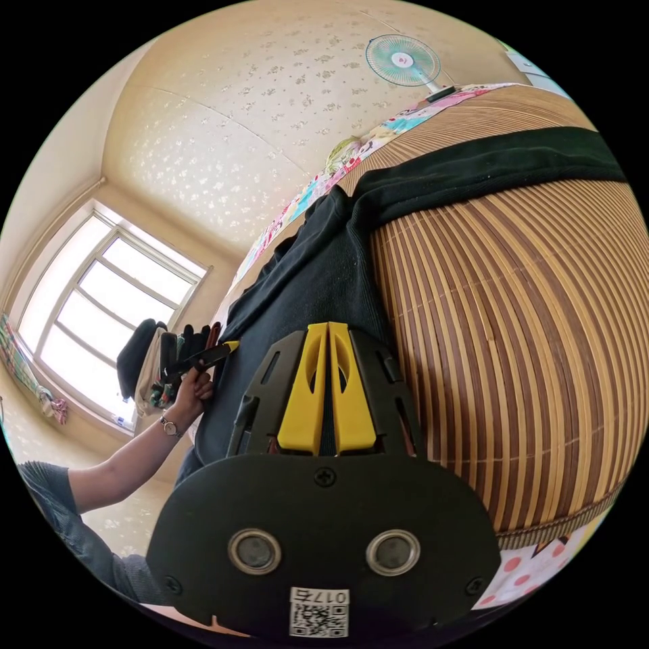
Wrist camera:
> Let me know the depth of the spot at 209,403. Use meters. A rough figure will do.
0.33 meters or so.
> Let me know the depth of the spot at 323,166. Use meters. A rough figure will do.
About 1.15 meters from the camera.
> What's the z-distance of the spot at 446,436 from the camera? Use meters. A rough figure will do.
It's about 0.08 meters away.
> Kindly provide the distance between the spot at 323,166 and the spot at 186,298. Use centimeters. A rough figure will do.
I get 194 centimeters.
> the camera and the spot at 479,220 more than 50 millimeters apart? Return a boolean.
true
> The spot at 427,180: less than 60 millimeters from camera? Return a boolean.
false
